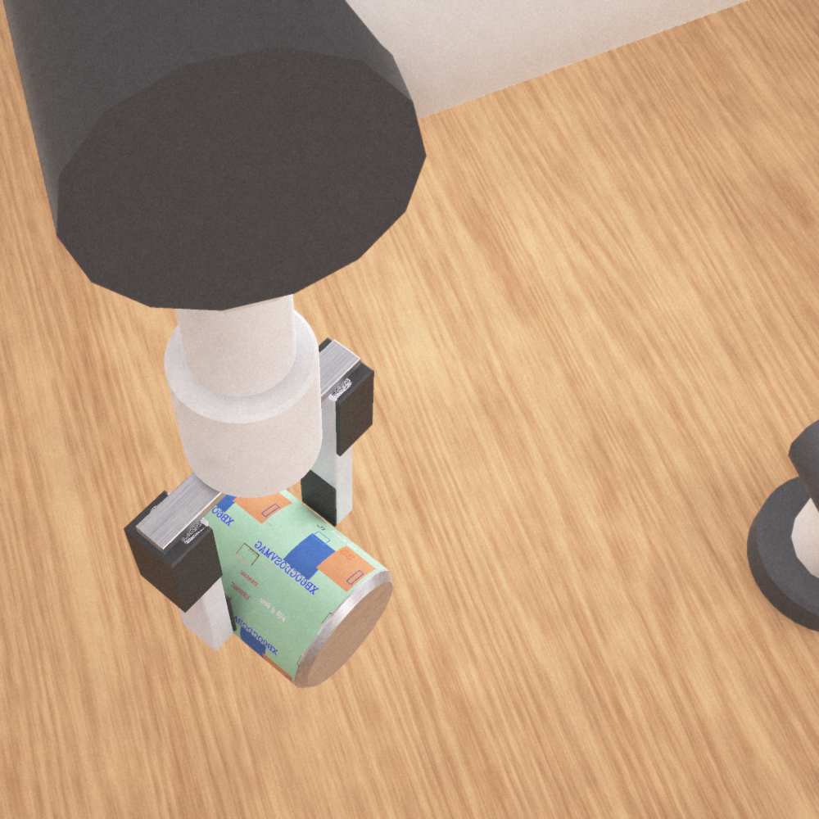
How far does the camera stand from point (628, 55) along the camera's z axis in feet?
4.068

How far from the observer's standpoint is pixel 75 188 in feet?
0.941

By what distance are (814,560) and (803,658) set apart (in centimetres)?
7.8

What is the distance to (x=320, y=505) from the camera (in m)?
0.629

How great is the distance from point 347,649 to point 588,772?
0.324m

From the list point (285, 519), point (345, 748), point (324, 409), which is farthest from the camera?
point (345, 748)

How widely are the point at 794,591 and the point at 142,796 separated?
1.641 ft

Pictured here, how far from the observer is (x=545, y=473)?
99.4cm

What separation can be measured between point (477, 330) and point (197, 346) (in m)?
0.654

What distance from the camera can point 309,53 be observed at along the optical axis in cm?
27.4

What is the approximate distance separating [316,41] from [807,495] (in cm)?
76.9

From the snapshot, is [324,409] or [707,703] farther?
[707,703]

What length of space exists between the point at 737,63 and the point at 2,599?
0.875 metres

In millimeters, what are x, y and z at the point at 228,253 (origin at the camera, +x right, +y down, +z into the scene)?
(-48, -42, 325)

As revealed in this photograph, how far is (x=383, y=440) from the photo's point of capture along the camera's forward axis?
1.004 m

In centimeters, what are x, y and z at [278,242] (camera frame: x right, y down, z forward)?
(-3.6, -4.5, 32.8)

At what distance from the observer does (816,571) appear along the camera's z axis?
2.995 feet

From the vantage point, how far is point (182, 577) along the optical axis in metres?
0.503

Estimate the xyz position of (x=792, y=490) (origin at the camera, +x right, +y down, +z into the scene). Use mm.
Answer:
(302, 64, 955)

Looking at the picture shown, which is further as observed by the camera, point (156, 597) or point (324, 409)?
point (156, 597)

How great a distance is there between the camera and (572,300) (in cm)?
108.2

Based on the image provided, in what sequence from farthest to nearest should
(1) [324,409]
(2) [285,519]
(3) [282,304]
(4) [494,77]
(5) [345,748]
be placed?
(5) [345,748]
(2) [285,519]
(1) [324,409]
(3) [282,304]
(4) [494,77]
